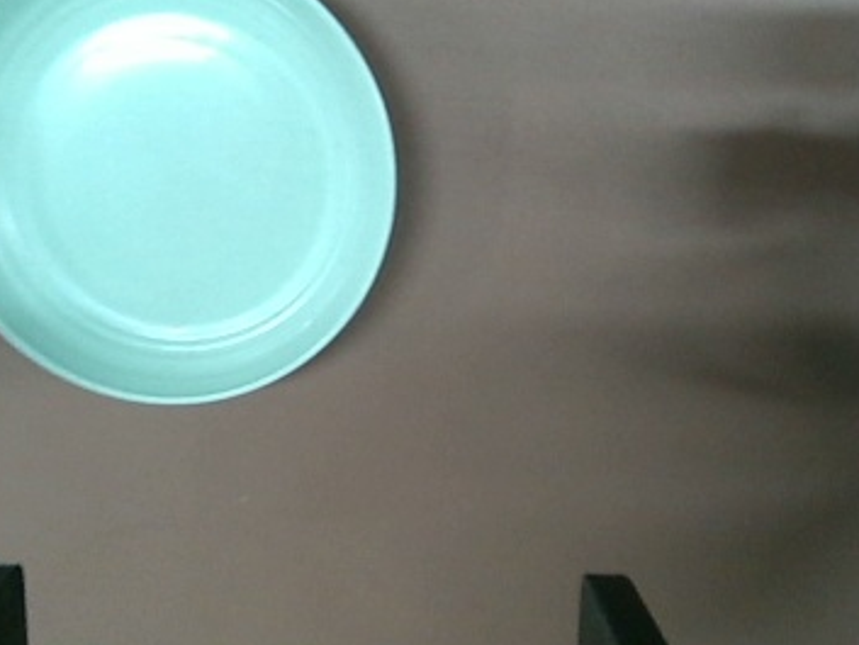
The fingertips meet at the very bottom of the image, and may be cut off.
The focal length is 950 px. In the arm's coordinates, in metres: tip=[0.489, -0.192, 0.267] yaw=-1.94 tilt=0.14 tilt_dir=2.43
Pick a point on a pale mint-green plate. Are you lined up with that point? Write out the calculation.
Pale mint-green plate: pixel (156, 137)
Going straight down, the gripper lands at: (364, 292)
Gap right in the image ≈ -0.090 m
Gap up in the image ≈ 0.065 m
Image right, in the arm's axes = (cos(yaw), sin(yaw)) = (cos(-1.94), sin(-1.94)) = (-0.361, -0.933)
Image up, in the arm's axes = (-sin(yaw), cos(yaw)) = (0.933, -0.361)
Move = gap right · image right + gap up · image up = -0.090 · (-0.361, -0.933) + 0.065 · (0.933, -0.361) = (0.093, 0.061) m
Target = tip + move = (0.489, -0.192) + (0.093, 0.061) = (0.582, -0.131) m
Distance to move = √(0.093² + 0.061²) = 0.111 m
Lined up (within 0.02 m)? 0.111 ≥ 0.02, so no
